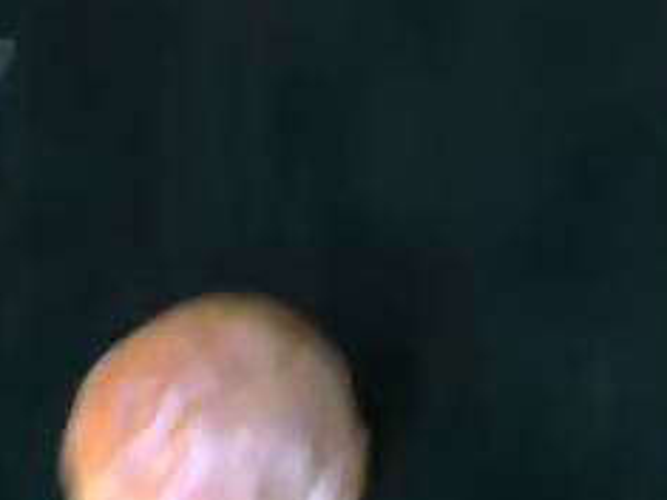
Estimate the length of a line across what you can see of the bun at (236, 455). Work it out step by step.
Real size ≈ 7.6 cm
Edges: (61, 455), (367, 455)
Apparent size = 367 - 61 = 306 px
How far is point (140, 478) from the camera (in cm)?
21.2
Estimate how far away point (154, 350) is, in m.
0.225
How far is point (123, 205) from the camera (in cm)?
24.8
